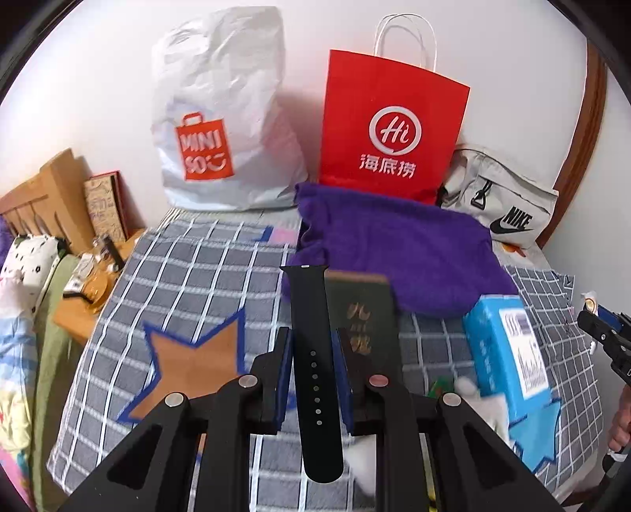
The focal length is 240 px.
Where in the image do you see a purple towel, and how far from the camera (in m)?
(398,252), 0.347 m

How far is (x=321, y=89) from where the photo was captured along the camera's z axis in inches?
13.68

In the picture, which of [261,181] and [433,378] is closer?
[433,378]

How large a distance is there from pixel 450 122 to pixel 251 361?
439 millimetres

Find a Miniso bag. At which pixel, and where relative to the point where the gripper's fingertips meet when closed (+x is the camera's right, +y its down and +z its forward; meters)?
(221,118), offset (-0.110, -0.224, 0.106)

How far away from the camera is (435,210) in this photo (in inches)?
15.51

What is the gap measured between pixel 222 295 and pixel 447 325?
28.6 cm

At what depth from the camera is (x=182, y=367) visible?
0.213m

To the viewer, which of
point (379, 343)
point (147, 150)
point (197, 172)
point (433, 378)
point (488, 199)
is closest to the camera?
point (379, 343)

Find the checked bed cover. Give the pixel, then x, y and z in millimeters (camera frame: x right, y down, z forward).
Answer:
[189, 268], at (-165, -7, 299)

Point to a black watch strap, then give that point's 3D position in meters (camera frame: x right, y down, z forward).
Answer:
[316, 355], at (0.002, 0.039, 0.112)

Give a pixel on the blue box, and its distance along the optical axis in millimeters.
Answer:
[509,347], 194 millimeters

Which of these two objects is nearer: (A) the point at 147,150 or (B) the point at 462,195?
(B) the point at 462,195

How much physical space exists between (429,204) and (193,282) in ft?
1.342

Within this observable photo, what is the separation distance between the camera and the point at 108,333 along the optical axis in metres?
0.210

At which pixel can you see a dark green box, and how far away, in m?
(367, 319), 0.205 m

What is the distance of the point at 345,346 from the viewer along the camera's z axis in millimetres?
97

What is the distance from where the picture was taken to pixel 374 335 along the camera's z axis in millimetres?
195

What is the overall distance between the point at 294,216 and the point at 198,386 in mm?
291

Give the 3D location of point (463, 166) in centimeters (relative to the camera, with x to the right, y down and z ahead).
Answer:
(29.1, -20.7, 36.3)

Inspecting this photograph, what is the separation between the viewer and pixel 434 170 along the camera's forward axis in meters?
0.354

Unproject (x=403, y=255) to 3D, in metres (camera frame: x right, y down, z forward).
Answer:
(0.136, -0.027, 0.344)

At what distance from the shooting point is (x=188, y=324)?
0.247m
